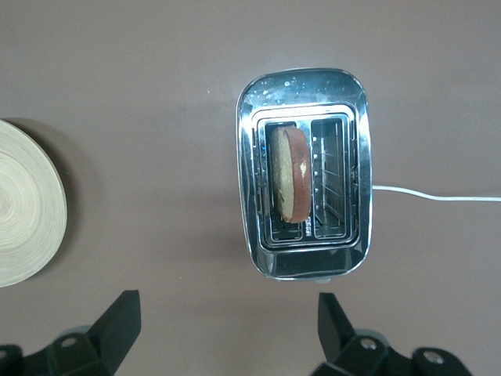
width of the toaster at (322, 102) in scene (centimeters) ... 15
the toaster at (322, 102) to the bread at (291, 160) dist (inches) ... 3
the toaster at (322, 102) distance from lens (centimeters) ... 34
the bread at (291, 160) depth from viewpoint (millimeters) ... 304
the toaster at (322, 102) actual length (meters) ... 0.25
